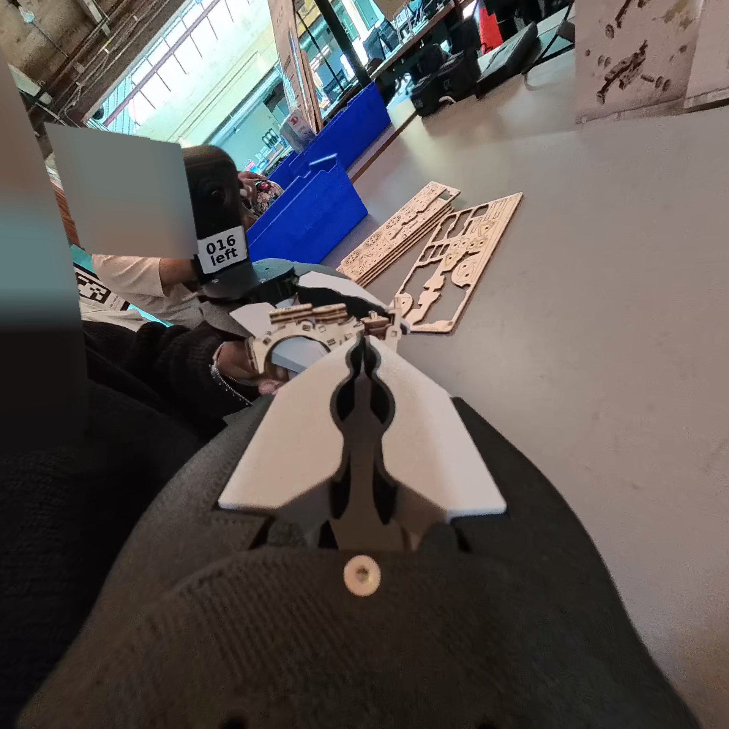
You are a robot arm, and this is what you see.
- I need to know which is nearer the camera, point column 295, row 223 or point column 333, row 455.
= point column 333, row 455
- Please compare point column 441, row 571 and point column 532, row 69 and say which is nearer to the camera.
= point column 441, row 571
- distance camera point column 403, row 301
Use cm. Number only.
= 30.5
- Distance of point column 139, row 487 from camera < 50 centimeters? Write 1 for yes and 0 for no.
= 1
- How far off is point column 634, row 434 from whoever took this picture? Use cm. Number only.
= 13.4
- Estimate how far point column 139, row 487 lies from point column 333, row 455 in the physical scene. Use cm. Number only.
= 24.3
